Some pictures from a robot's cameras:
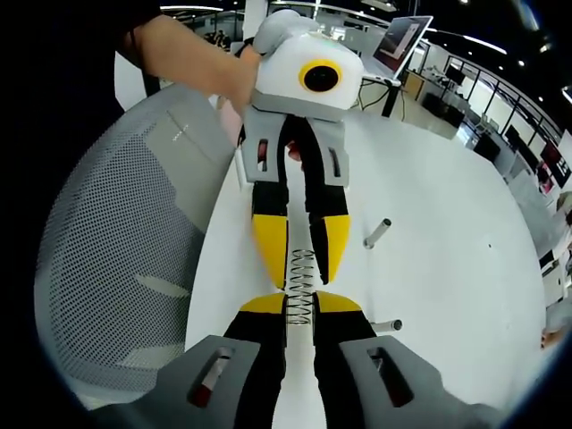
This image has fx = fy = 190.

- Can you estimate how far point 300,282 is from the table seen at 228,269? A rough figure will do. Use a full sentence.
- Measured in 3D, the distance from the table seen at 228,269 to point 300,282 is 12 cm.
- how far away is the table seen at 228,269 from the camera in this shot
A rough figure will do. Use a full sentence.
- From where the picture was taken, the table seen at 228,269 is about 21 cm away.
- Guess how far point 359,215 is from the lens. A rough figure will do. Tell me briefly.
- In camera coordinates, point 359,215 has a depth of 27 cm.
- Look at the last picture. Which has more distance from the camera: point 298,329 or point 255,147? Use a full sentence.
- Between point 255,147 and point 298,329, the more distant from the lens is point 298,329.
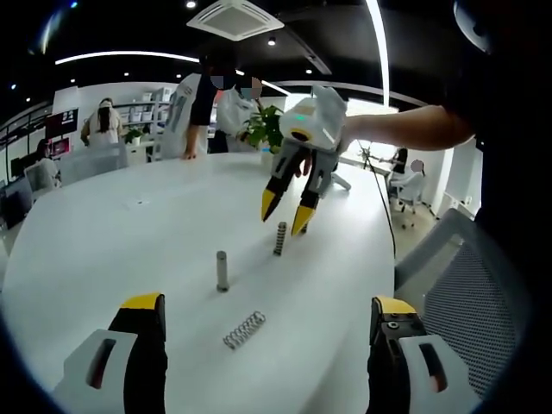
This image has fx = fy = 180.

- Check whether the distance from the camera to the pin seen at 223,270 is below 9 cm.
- No
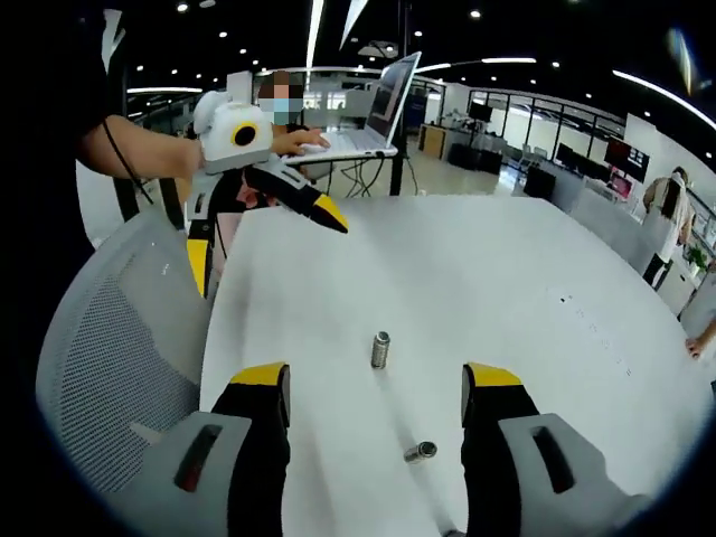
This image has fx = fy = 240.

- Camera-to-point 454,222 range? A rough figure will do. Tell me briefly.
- Along the camera's viewing axis, point 454,222 is 57 cm out.
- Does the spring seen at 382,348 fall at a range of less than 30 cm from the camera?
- Yes
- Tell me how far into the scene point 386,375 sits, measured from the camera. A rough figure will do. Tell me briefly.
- Point 386,375 appears at a camera distance of 24 cm.
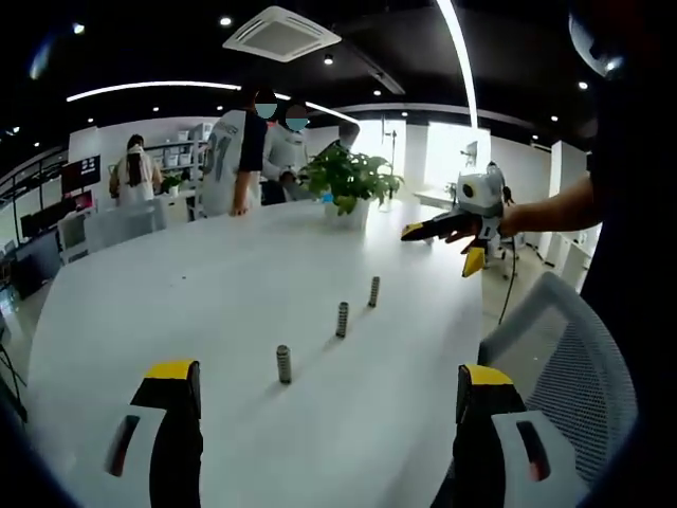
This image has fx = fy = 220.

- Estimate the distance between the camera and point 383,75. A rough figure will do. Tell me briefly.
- Looking through the camera, point 383,75 is about 279 cm away.
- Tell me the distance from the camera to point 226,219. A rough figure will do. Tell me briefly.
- The distance between the lens and point 226,219 is 97 cm.
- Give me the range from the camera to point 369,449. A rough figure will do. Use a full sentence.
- Seen from the camera, point 369,449 lies at a depth of 16 cm.
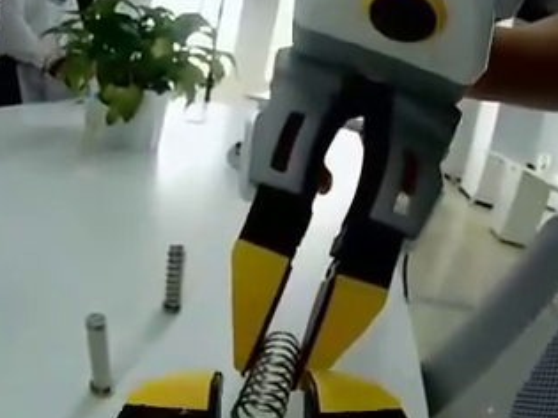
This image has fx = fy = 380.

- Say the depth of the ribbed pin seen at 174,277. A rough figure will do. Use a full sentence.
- The ribbed pin seen at 174,277 has a depth from the camera of 27 cm.
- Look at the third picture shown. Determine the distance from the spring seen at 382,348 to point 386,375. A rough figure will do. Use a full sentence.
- The distance of the spring seen at 382,348 from point 386,375 is about 4 cm.
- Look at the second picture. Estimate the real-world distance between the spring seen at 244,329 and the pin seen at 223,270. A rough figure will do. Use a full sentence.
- The distance separating the spring seen at 244,329 and the pin seen at 223,270 is roughly 7 cm.
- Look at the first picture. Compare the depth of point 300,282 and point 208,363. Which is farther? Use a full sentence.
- Of point 300,282 and point 208,363, the more distant from the viewpoint is point 300,282.
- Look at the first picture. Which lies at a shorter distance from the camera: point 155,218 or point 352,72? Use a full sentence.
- In the comparison between point 155,218 and point 352,72, the closer to the camera is point 352,72.
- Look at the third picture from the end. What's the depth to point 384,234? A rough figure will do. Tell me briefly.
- In camera coordinates, point 384,234 has a depth of 49 cm.
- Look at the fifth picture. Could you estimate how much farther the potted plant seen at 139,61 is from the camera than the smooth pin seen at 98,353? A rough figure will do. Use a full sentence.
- Behind the smooth pin seen at 98,353, at a greater camera distance, sits the potted plant seen at 139,61, by 46 cm.
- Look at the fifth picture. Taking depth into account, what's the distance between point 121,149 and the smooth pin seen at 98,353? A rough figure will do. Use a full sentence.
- A straight line from point 121,149 to the smooth pin seen at 98,353 would be 61 cm long.
